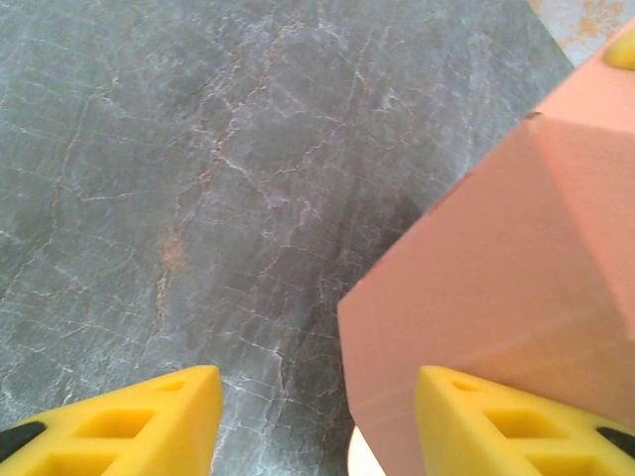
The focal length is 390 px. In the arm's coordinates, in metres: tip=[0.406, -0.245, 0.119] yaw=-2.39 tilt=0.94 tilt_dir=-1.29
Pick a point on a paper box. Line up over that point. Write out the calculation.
Paper box: at (495, 278)
Spot straight below the gripper: (200, 383)
Gap right in the picture ≈ 0.024 m
Gap up in the picture ≈ 0.021 m
Picture right, in the arm's axes = (cos(yaw), sin(yaw)) = (cos(-2.39), sin(-2.39)) = (-0.731, -0.683)
Picture up, in the arm's axes = (-sin(yaw), cos(yaw)) = (0.683, -0.731)
Move = gap right * picture right + gap up * picture up = 0.024 * (-0.731, -0.683) + 0.021 * (0.683, -0.731) = (-0.003, -0.032) m
Goal = tip + move = (0.406, -0.245) + (-0.003, -0.032) = (0.403, -0.277) m
Length of the move = sqrt((-0.003)^2 + (-0.032)^2) = 0.032 m
Lined up before moving (within 0.02 m)? 0.032 >= 0.02, so no
